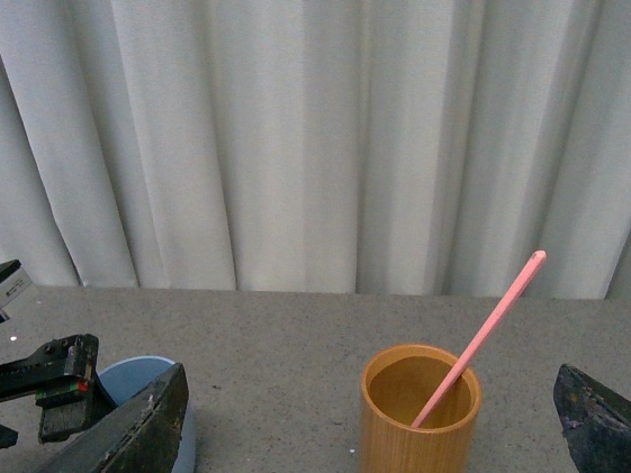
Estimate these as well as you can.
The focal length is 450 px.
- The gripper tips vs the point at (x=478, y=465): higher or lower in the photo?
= higher
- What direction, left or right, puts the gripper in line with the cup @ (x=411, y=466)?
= right
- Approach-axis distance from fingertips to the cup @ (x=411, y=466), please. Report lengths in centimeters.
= 11.6
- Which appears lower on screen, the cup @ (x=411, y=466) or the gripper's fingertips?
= the cup @ (x=411, y=466)
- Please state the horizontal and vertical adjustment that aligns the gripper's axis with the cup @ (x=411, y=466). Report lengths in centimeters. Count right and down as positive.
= [4.8, 18.7]
